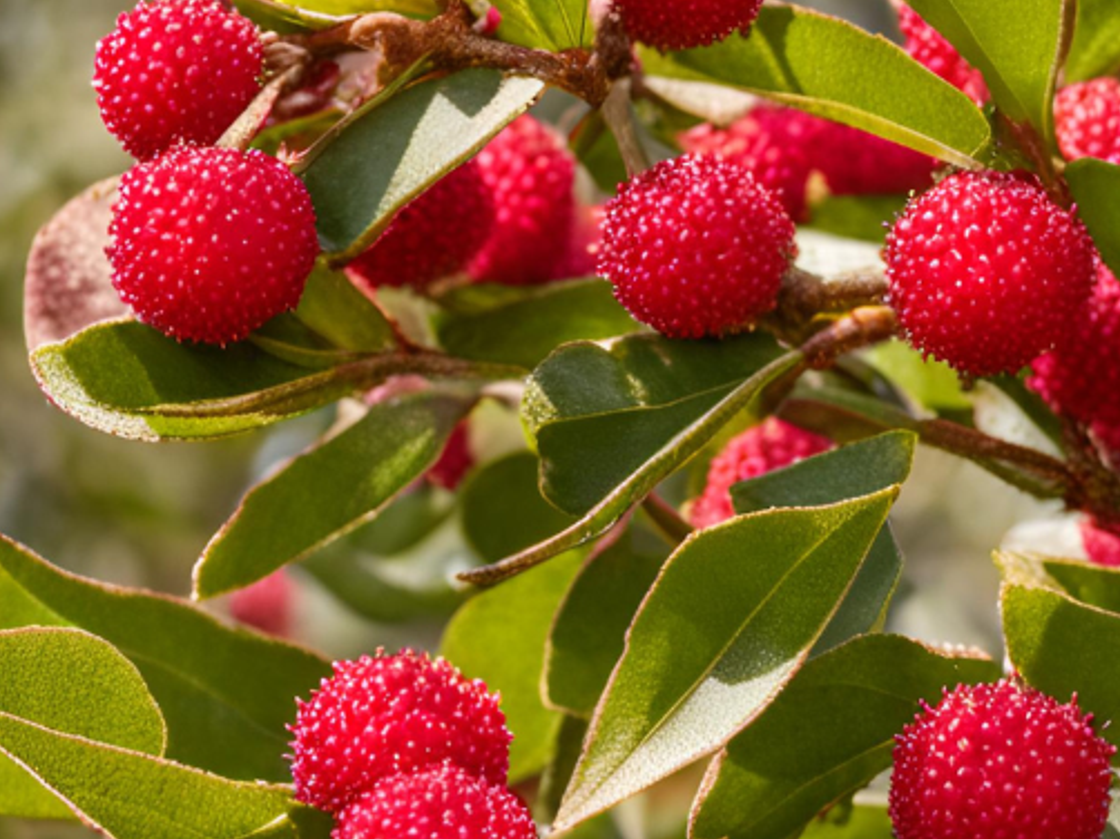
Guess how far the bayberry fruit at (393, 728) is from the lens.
26.3 cm
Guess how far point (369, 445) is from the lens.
31.3 cm
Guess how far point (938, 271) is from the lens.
26.8 cm
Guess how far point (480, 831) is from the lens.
25.4 cm
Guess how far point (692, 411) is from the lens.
27.0 cm
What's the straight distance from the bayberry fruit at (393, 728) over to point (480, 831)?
1.5 cm
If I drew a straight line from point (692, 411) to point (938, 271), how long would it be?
2.4 cm
